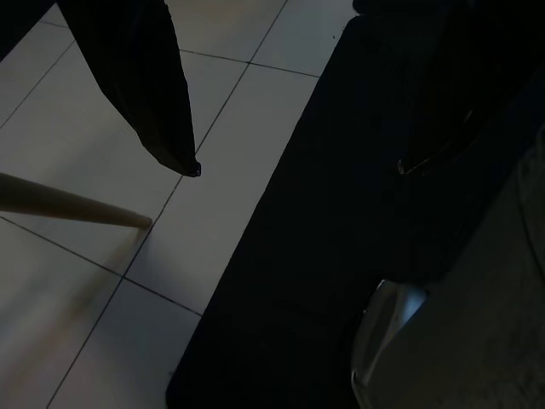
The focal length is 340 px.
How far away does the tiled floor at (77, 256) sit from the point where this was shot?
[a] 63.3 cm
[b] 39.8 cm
[a] 63.3 cm
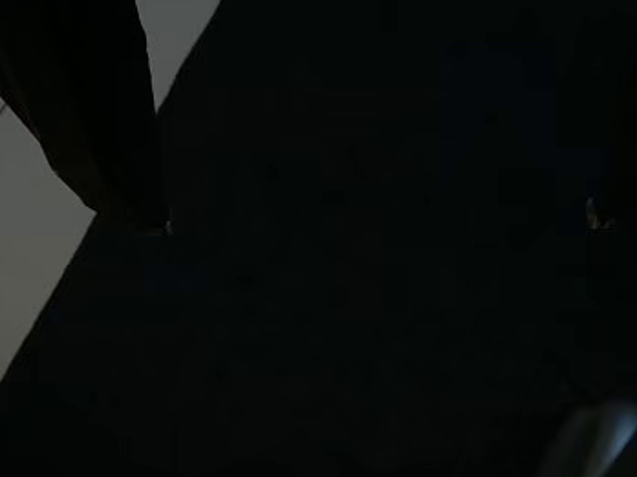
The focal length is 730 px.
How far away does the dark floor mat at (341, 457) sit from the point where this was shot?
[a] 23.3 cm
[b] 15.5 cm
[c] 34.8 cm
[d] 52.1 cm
[d] 52.1 cm
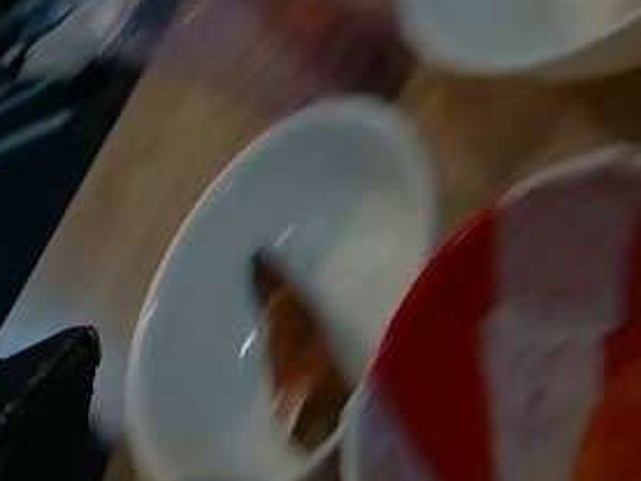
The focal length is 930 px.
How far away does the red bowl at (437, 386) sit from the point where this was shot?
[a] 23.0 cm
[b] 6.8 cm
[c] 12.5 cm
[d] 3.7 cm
[a] 23.0 cm
